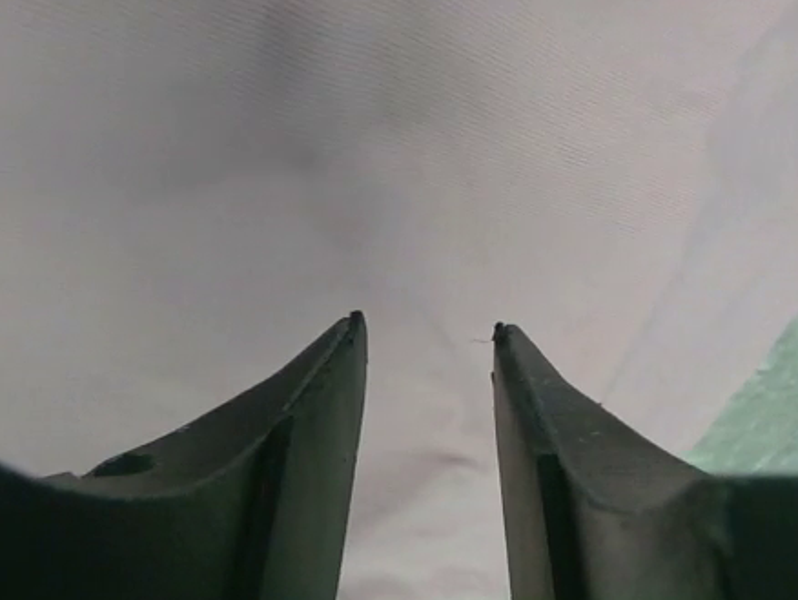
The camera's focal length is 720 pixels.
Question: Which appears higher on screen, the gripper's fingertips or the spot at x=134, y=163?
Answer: the spot at x=134, y=163

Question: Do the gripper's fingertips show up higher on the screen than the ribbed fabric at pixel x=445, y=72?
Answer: no

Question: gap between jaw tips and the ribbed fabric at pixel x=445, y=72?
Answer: 0.090 m

